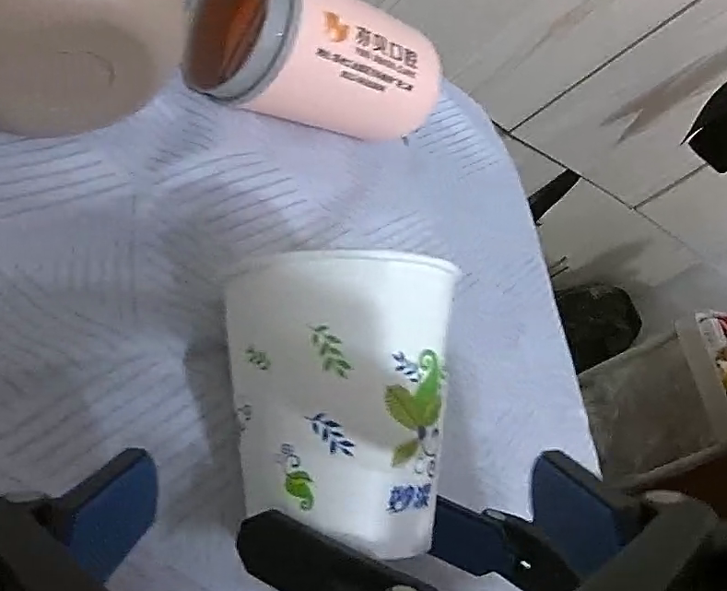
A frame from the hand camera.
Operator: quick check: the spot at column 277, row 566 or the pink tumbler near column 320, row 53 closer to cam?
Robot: The spot at column 277, row 566
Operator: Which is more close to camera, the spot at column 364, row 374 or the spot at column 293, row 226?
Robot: The spot at column 364, row 374
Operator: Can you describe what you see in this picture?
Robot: A white paper cup with leaf prints is between dark gripper fingers over a pale patterned cloth, with a pink container and a beige object behind it and a light plank-patterned floor off to the side.
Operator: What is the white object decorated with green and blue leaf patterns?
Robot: It is a paper cup.
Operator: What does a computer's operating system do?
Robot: It manages the computer's hardware and lets other programs run on it.
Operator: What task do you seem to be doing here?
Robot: I seem to be grasping or placing a paper cup on a cloth-covered surface.
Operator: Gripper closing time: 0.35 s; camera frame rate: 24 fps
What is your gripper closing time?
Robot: The gripper closing time is 0.35 s.
